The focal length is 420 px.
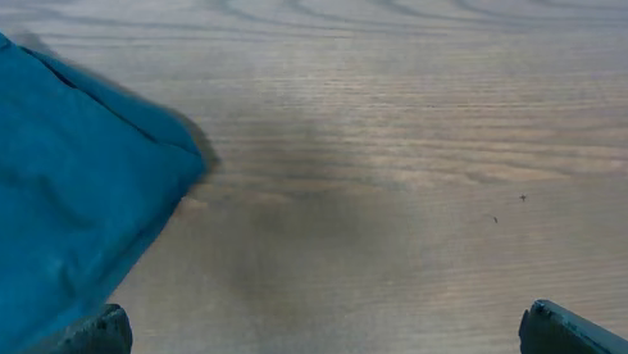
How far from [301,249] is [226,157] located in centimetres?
11.4

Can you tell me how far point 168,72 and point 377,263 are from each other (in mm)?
288

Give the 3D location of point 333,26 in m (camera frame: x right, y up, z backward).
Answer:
(0.023, 0.172, -0.474)

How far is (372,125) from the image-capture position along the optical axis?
41.5cm

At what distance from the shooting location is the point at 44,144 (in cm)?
31.0

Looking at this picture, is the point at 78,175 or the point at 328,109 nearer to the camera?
the point at 78,175

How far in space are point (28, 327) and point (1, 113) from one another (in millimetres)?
171

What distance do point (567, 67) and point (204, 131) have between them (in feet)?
1.322

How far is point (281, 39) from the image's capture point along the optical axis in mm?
464

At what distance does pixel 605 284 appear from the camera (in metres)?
0.347

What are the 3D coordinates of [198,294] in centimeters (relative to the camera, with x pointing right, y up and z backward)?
(-9.3, -9.4, -33.5)

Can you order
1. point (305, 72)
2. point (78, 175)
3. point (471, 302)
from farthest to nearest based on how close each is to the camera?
1. point (305, 72)
2. point (471, 302)
3. point (78, 175)

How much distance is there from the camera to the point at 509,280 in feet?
1.137

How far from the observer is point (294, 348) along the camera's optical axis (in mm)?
319

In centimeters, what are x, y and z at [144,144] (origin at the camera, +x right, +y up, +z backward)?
(-12.5, 2.4, -30.9)

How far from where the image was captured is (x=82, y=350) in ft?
0.262

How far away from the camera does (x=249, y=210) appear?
369 mm

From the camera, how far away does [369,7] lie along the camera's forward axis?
0.491 meters

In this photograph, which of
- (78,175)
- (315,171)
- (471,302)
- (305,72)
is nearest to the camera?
(78,175)

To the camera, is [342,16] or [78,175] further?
[342,16]

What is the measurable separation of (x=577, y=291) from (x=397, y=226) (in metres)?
0.160

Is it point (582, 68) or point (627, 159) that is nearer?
point (627, 159)

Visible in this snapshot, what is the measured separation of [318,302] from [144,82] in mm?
282
